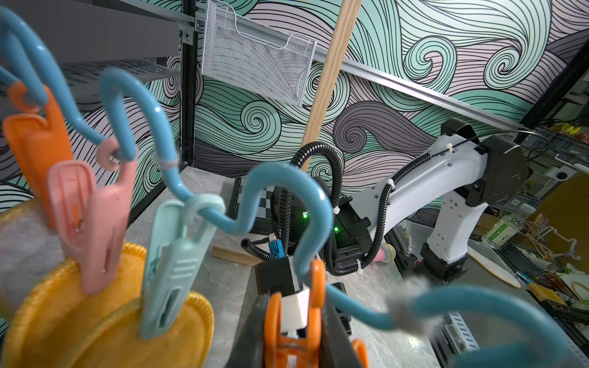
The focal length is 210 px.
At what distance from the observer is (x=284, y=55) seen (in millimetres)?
524

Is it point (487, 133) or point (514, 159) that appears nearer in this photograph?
point (514, 159)

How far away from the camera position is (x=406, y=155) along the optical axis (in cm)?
74.0

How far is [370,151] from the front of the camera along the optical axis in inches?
29.04

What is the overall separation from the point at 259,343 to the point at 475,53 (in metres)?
0.837

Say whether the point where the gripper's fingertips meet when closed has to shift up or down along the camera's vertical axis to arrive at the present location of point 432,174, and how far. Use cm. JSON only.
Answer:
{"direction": "up", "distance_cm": 6.8}

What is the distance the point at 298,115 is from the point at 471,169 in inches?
19.29

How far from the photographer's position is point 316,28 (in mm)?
564

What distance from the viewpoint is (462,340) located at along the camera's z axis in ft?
1.552

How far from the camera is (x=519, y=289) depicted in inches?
27.29

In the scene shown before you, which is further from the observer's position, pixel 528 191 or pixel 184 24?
pixel 528 191

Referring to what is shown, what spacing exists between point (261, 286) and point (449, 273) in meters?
0.540

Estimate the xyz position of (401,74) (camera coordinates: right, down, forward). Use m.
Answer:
(0.326, -0.313, 0.607)

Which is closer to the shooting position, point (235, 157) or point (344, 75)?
point (344, 75)

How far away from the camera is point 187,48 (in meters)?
0.572

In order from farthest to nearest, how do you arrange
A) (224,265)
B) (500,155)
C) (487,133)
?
1. (487,133)
2. (224,265)
3. (500,155)

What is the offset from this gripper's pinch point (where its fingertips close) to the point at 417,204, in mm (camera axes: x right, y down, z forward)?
(189, -27, 214)

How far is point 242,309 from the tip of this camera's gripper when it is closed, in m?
0.361

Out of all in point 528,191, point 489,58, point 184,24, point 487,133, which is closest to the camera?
point 184,24

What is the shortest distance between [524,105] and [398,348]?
0.780 metres

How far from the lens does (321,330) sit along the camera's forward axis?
7.5 cm

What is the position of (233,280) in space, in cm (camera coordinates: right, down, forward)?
(-12.3, 18.6, 43.9)

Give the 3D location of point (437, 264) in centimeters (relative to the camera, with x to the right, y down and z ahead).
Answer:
(35.4, 17.3, 49.5)

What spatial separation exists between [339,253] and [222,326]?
25.1cm

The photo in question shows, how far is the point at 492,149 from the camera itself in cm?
28.4

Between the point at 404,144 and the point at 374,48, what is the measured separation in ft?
1.027

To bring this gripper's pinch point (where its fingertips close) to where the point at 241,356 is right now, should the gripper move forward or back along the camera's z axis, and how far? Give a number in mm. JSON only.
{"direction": "back", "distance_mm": 34}
